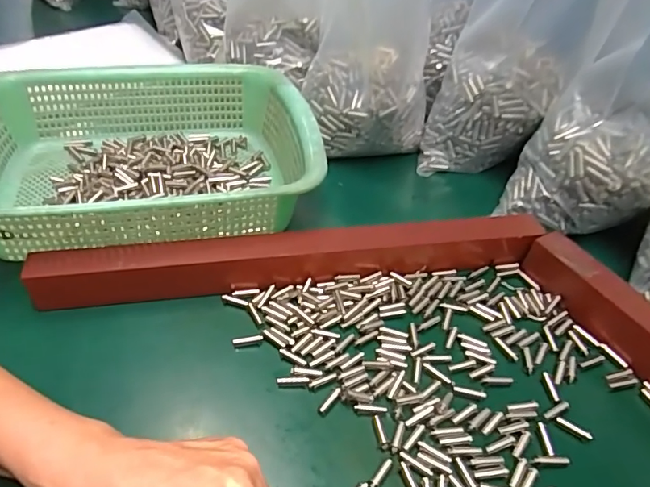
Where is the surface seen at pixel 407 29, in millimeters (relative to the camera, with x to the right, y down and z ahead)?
(73, -192, 446)

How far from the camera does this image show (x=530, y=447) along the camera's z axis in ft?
0.994

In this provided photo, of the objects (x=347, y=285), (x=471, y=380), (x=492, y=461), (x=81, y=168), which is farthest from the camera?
(x=81, y=168)

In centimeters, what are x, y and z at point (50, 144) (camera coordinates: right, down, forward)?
(-27.8, -10.0, 46.9)

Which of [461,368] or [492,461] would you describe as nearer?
[492,461]

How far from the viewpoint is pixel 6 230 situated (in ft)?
1.061

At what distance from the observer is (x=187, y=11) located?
60.4cm

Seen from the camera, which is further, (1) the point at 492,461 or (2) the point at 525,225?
(2) the point at 525,225

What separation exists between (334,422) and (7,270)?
26.9 centimetres

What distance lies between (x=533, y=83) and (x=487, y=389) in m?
0.294

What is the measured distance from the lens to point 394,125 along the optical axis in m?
0.481

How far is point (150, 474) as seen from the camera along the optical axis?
0.209 metres

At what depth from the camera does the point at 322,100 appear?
483 mm

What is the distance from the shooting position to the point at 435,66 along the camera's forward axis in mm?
549

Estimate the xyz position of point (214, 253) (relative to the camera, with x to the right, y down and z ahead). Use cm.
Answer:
(-8.3, 0.8, 35.2)

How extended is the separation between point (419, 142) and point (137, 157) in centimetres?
29.4

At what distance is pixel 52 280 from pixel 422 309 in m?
0.273

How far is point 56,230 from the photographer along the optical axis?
33.3 cm

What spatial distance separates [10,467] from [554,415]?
0.314 m

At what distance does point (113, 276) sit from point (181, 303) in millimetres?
55

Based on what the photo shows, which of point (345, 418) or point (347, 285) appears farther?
point (347, 285)

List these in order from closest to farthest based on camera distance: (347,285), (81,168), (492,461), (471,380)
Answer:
(492,461) < (471,380) < (347,285) < (81,168)

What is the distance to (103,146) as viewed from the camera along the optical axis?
0.482 m
